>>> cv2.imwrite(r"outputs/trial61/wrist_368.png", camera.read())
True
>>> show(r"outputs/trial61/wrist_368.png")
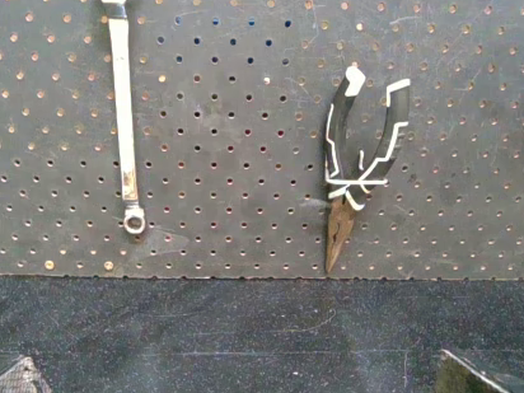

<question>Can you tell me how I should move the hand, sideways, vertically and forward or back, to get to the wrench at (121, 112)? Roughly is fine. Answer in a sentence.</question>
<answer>Measured from the fingertips in the gripper frame, the wrench at (121, 112) lies 4 in left, 0 in up and 9 in forward.</answer>
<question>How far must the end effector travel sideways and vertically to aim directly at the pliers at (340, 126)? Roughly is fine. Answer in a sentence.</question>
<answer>The gripper is lined up with the pliers at (340, 126) once it moves 3 in right and 0 in up.</answer>
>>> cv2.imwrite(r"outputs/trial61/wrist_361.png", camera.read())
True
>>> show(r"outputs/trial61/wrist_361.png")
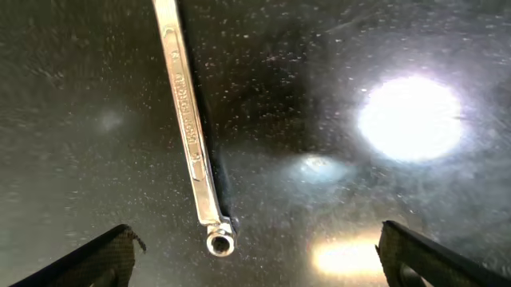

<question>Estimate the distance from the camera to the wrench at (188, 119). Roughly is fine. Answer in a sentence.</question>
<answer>Seen from the camera, the wrench at (188, 119) lies at a depth of 6 in.</answer>
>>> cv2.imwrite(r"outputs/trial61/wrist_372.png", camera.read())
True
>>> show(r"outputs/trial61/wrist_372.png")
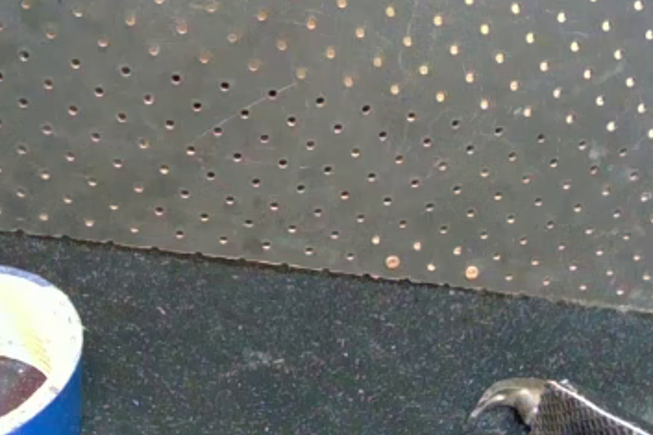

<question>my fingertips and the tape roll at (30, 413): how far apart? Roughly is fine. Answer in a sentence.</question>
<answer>The tape roll at (30, 413) is located 5 in from the end effector's fingertips.</answer>
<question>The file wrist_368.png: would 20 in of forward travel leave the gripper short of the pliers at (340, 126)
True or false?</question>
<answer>False</answer>
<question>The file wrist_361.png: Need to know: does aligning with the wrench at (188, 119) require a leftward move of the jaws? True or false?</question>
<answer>True</answer>
